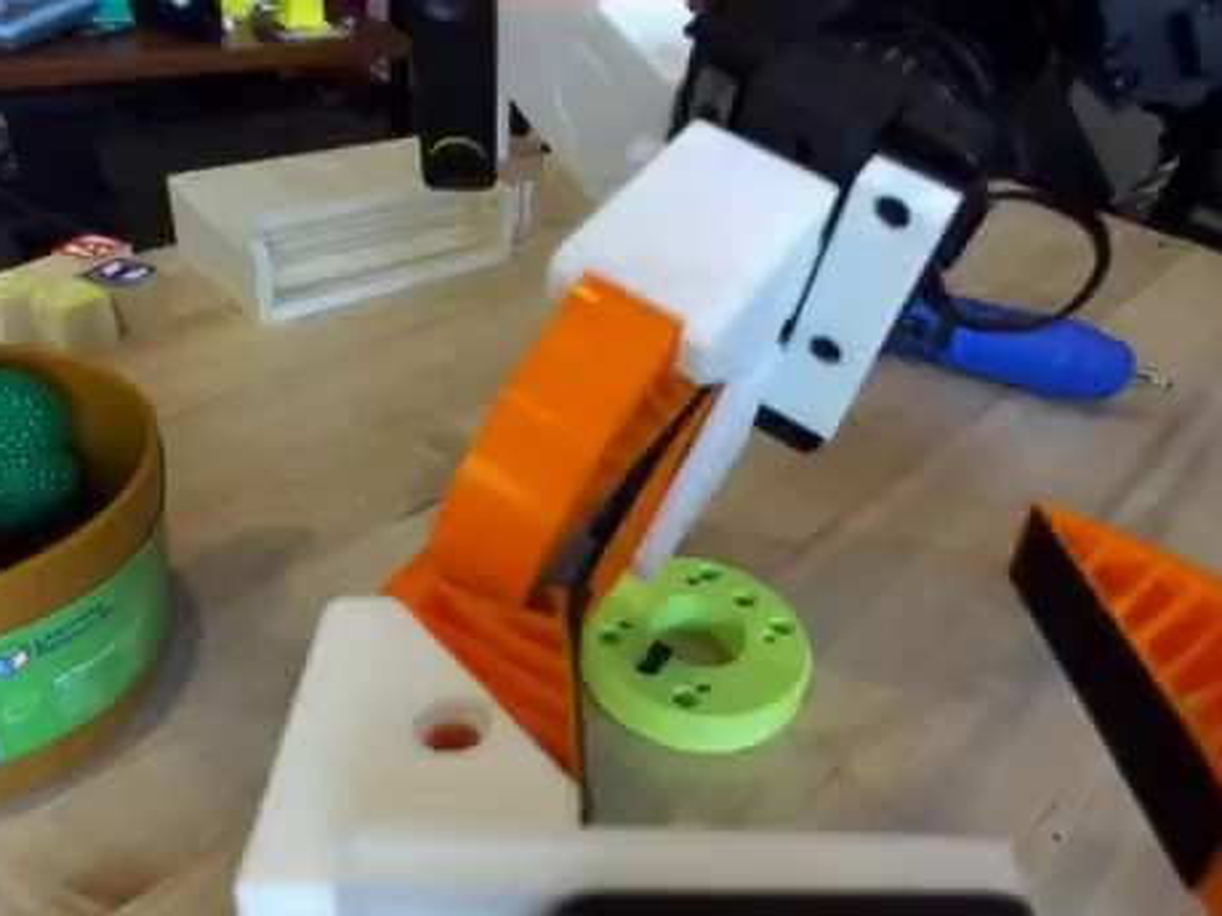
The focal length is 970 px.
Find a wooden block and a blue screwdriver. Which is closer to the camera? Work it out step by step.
Wooden block: pixel (78, 328), depth ~ 52.4 cm
Blue screwdriver: pixel (1058, 360), depth ~ 57.8 cm
Depths: 52.4 < 57.8
Closer: wooden block
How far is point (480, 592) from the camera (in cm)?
14.5
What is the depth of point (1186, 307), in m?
0.739
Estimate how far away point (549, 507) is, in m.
0.142
